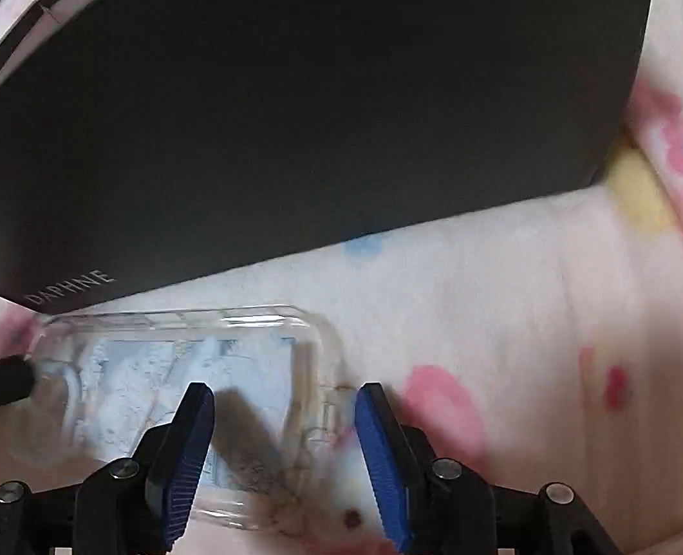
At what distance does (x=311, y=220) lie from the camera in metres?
0.139

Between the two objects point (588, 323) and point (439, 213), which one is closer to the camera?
point (588, 323)

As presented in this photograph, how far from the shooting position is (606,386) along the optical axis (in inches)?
4.21

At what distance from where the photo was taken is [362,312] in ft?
0.460

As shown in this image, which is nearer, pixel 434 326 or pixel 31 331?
pixel 434 326

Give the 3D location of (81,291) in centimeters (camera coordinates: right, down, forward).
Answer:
(-12.6, 0.6, 16.4)

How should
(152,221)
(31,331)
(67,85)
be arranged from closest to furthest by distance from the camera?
(67,85) < (152,221) < (31,331)

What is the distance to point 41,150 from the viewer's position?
8.8 cm

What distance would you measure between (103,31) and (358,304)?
0.116 m

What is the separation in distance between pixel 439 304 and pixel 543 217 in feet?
0.170

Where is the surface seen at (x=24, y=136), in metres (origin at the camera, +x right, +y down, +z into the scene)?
(-0.088, -0.042, 0.081)

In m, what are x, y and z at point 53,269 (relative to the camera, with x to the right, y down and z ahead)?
(-0.128, -0.005, 0.144)

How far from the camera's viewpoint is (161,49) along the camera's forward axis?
2.84 inches

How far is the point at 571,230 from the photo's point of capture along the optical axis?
0.417 feet

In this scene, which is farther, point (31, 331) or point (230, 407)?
point (31, 331)

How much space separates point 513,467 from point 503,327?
0.152 ft

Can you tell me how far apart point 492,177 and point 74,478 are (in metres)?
0.212

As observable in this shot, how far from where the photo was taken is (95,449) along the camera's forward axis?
0.450 ft

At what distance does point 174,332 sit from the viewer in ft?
0.504

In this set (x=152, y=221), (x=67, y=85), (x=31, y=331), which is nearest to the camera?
(x=67, y=85)

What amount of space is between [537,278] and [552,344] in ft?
0.076

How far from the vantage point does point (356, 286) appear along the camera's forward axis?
0.144 m

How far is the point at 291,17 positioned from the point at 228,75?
2.1 cm
